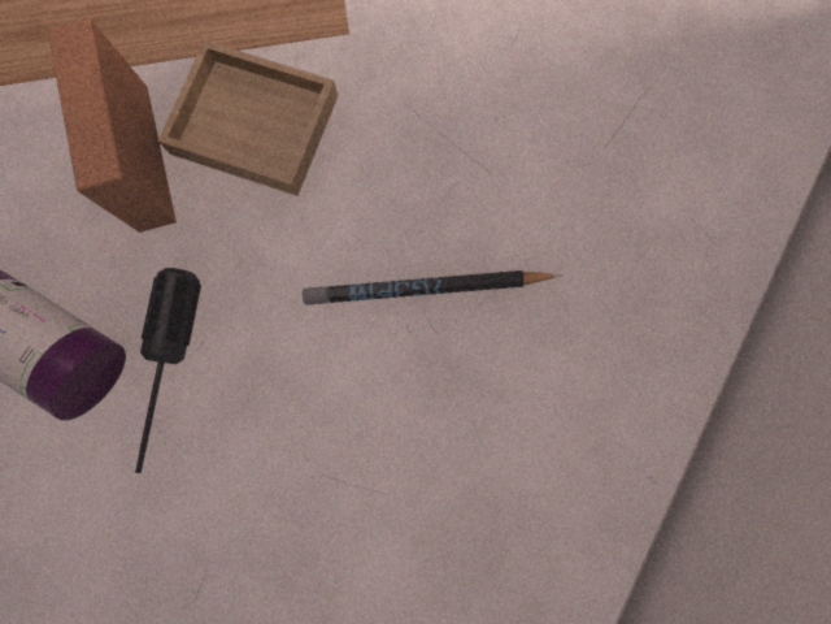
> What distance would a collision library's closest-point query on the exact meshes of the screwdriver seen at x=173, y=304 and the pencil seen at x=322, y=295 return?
About 52mm.
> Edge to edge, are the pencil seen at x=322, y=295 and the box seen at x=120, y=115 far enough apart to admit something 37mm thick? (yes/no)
Yes.
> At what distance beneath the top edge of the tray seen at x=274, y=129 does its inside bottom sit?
About 12mm.
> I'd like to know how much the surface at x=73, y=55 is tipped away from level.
About 0°.
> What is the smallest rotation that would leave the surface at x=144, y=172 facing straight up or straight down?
About 90°.
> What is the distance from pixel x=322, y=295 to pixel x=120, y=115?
About 128mm.
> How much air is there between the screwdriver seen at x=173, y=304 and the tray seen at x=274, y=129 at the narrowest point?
About 60mm.
